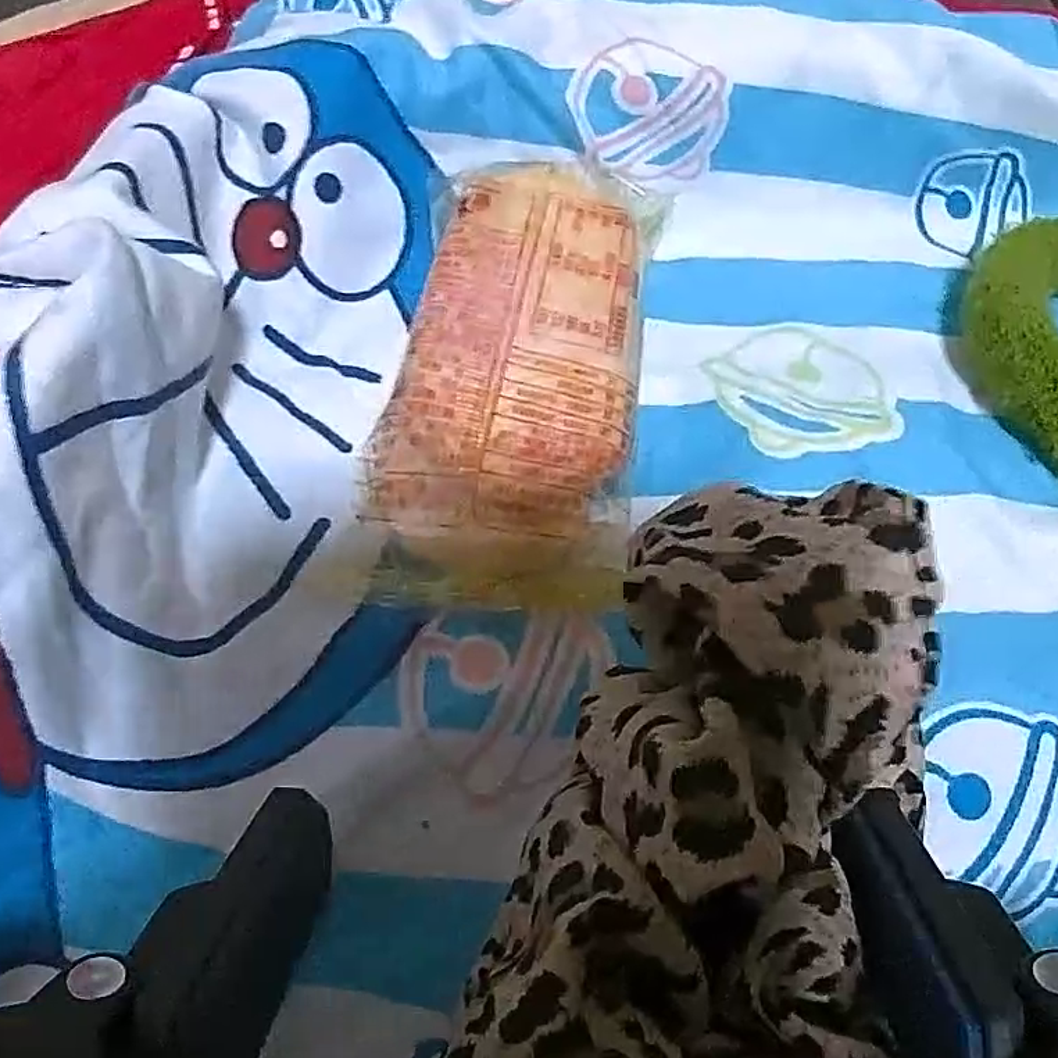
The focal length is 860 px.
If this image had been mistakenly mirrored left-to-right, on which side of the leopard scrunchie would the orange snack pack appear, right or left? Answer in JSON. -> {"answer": "right"}
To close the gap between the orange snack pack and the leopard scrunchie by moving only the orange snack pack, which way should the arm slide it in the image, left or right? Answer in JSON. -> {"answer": "right"}
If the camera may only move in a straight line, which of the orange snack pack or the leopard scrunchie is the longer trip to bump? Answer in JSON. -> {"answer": "the orange snack pack"}
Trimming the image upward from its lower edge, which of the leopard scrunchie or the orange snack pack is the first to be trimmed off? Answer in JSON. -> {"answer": "the leopard scrunchie"}
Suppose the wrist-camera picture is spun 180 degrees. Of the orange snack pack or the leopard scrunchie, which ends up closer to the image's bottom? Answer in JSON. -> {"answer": "the orange snack pack"}
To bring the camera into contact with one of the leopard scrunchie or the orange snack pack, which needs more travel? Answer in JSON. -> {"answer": "the orange snack pack"}
